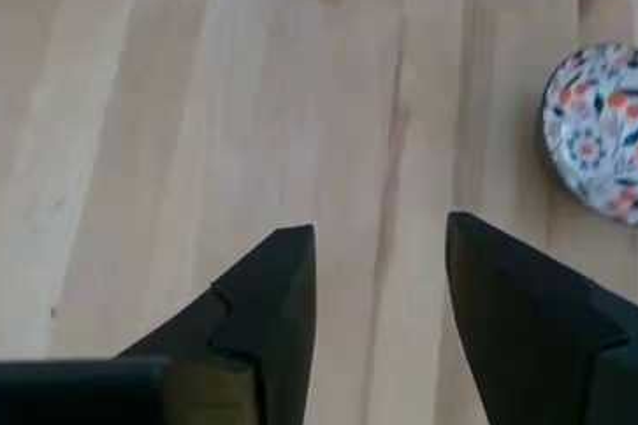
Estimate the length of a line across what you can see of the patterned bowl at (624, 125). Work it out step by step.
Actual size ≈ 11.7 cm
Opposite edges: (626, 46), (626, 222)
Size in the image = 222 - 46 = 176 px
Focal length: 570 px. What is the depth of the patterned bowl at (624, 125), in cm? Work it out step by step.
Distance from the camera = focal length * actual size / size in the image = 570 * 11.7 / 176 = 37.9 cm
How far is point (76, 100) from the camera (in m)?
0.365
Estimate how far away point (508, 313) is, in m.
0.077
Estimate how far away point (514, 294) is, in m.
0.075
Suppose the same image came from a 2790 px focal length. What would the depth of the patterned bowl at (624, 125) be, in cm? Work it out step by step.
Distance from the camera = focal length * actual size / size in the image = 2790 * 11.7 / 176 = 185.5 cm
